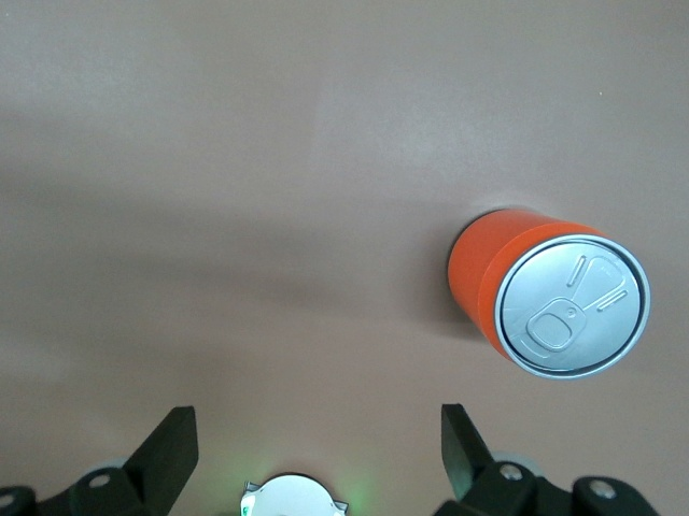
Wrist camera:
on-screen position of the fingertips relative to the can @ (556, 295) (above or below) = below
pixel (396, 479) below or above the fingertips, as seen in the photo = below
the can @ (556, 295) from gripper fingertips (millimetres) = 370
